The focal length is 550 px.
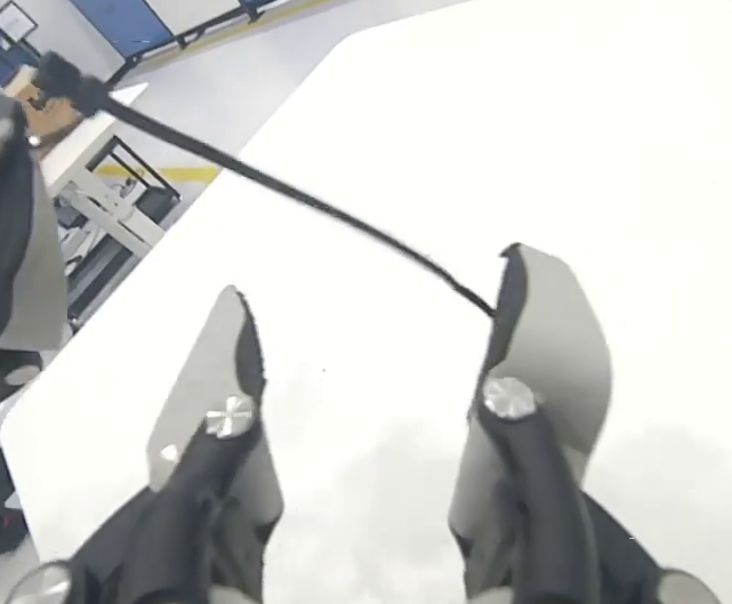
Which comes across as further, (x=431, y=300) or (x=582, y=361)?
(x=431, y=300)

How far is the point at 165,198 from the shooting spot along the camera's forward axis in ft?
7.177

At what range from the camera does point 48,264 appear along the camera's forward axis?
96 mm

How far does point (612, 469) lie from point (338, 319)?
0.179 meters

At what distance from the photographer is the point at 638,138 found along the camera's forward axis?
0.882 feet

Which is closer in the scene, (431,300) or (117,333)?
(431,300)

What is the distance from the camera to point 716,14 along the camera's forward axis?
28.9 cm

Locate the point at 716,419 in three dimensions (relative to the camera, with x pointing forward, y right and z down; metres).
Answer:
(0.177, 0.124, 0.041)

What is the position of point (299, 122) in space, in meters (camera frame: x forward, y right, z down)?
(0.543, -0.064, -0.190)

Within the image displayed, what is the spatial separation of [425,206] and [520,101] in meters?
0.099

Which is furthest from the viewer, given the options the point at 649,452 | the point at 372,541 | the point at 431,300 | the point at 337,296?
the point at 337,296

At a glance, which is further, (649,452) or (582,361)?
(649,452)

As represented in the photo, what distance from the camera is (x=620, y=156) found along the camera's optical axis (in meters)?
0.269

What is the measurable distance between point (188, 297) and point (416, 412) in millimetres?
270

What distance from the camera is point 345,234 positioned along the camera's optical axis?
0.371m

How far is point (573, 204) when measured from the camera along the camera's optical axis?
268 millimetres

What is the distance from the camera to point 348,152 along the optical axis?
17.35 inches

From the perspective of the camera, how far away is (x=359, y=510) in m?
0.234

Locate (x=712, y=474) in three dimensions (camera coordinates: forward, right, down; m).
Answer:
(0.169, 0.117, 0.057)

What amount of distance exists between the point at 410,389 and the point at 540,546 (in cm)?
19.3

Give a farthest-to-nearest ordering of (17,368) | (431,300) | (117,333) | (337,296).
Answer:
(117,333), (337,296), (431,300), (17,368)

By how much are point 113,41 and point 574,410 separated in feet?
18.656

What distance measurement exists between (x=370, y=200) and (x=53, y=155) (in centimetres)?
143.4
